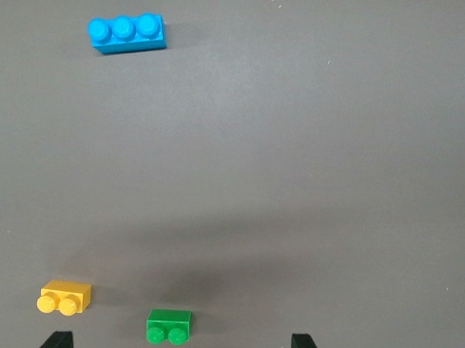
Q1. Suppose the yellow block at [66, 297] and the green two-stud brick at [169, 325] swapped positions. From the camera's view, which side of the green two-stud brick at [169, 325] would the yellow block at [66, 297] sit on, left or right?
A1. right

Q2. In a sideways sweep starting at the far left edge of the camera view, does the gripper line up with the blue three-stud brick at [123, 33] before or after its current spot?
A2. before

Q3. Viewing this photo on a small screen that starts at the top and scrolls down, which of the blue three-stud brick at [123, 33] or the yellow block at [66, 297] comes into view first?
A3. the blue three-stud brick

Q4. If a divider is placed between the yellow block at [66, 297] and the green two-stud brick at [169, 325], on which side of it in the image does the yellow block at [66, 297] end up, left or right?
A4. left

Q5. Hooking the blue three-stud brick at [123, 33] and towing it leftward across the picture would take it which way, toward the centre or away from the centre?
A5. away from the centre

